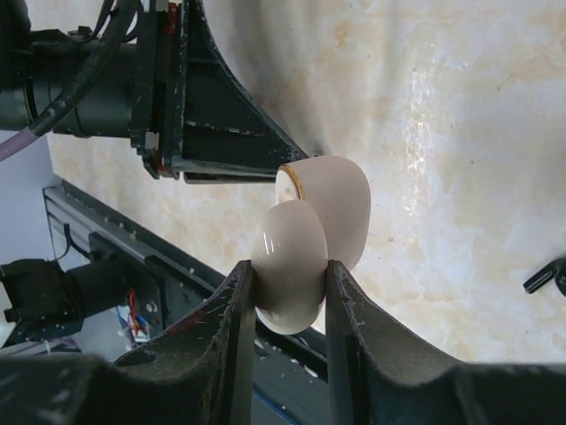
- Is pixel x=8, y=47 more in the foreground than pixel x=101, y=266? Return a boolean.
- True
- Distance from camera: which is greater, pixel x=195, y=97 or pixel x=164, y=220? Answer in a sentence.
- For pixel x=195, y=97 versus pixel x=164, y=220, the deeper object is pixel x=164, y=220.
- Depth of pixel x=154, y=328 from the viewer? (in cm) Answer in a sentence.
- The picture puts pixel x=154, y=328 at a depth of 54.7 centimeters.
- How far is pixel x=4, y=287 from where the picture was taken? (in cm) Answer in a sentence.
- Pixel x=4, y=287 has a depth from the camera of 46.5 centimeters.
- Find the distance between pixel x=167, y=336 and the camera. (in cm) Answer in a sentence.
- Pixel x=167, y=336 has a depth from the camera of 8.7 centimeters.
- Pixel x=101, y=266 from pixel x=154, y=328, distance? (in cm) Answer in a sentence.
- A straight line from pixel x=101, y=266 to pixel x=154, y=328 would be 9.9 centimeters long.
